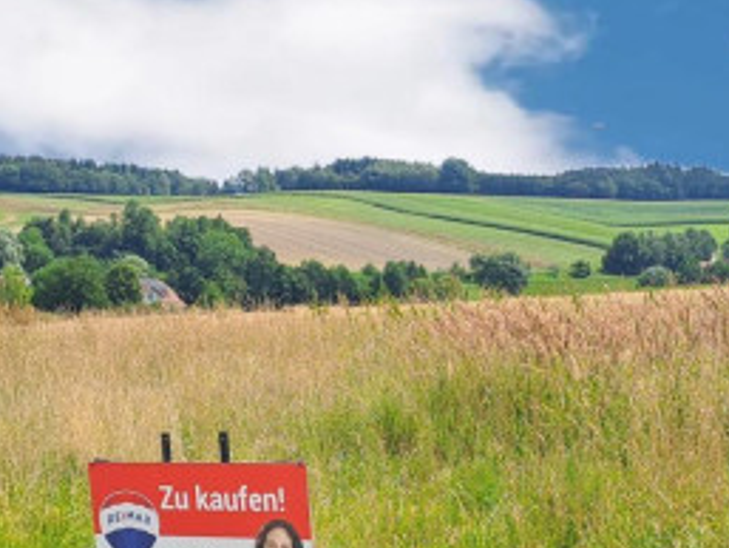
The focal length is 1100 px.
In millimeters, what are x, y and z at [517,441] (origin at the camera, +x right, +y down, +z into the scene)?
(1196, 1300, 8356)

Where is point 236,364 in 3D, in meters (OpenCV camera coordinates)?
(-1.47, 1.09, 13.05)

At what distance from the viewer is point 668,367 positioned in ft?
27.3

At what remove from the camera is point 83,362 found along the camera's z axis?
14.4m

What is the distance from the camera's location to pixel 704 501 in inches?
236

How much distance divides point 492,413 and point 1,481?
3.89 metres

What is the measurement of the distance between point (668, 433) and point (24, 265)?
75.3m

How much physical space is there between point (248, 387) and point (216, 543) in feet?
25.8

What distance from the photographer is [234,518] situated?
3372mm

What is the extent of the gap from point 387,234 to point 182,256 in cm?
1493

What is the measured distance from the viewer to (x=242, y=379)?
11.9 meters

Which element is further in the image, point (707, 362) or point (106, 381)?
point (106, 381)

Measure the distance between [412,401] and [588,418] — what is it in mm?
1939

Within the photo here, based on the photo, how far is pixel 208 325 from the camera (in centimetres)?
1738

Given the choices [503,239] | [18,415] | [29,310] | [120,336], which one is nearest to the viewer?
[18,415]

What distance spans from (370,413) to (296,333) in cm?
537

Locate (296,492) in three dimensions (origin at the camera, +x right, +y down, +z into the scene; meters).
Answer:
(-0.19, 0.65, 3.24)

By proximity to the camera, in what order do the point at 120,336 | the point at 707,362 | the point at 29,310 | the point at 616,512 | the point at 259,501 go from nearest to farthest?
the point at 259,501 < the point at 616,512 < the point at 707,362 < the point at 120,336 < the point at 29,310

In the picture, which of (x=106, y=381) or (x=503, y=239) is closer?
(x=106, y=381)

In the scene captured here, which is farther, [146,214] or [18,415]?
[146,214]

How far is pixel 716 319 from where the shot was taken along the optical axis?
9071 mm

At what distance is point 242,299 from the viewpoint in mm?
21307

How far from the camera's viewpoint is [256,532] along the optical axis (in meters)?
3.35
